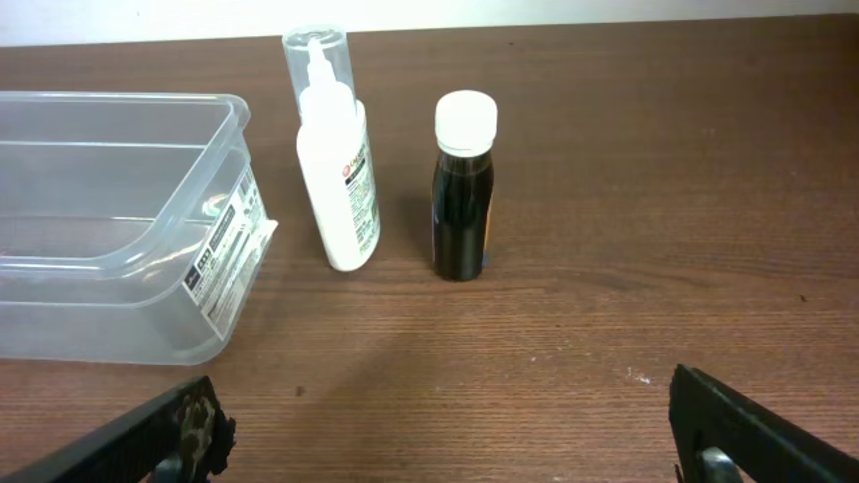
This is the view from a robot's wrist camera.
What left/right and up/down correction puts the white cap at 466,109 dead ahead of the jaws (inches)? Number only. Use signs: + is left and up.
(-0.7, 1.6)

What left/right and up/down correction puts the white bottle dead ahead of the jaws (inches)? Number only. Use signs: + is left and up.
(1.9, 1.0)

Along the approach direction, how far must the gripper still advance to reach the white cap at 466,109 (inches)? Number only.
5.8

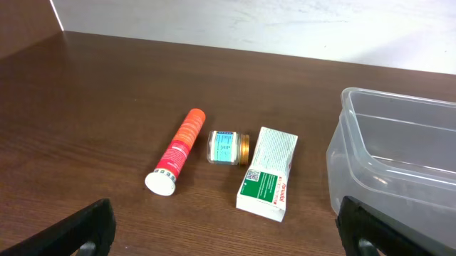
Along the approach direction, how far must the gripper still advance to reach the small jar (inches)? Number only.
7.0

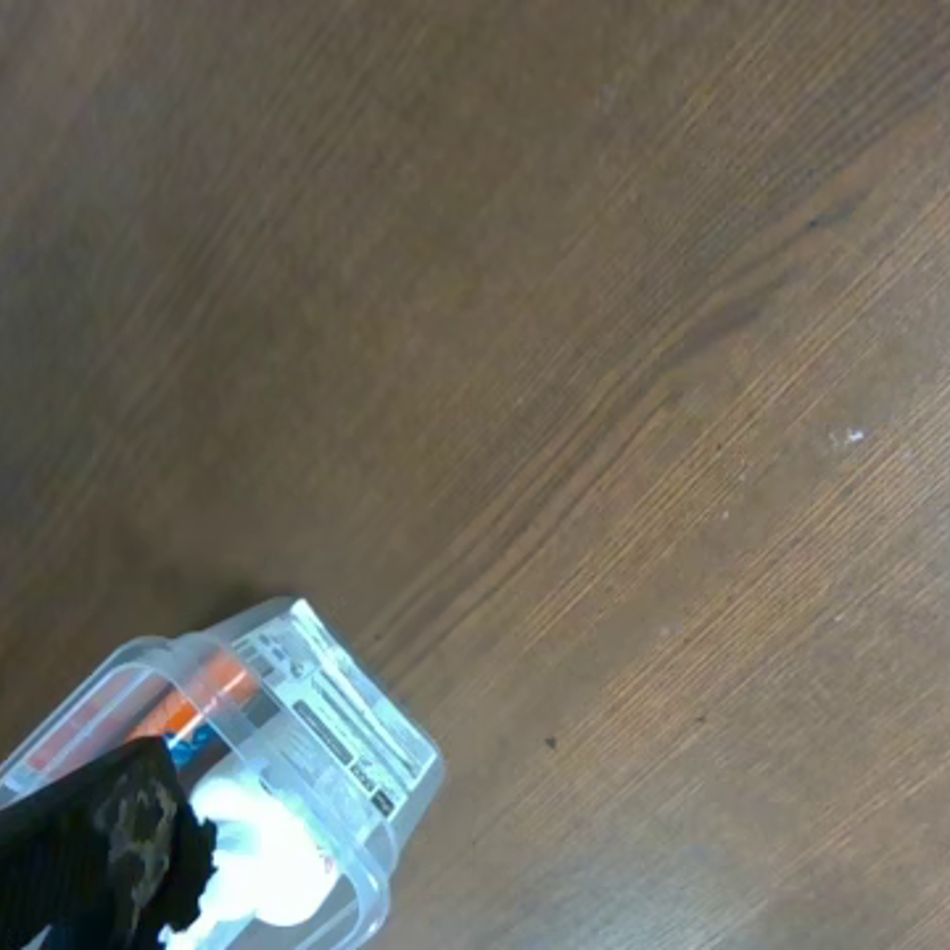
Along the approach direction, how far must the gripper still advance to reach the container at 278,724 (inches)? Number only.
7.1

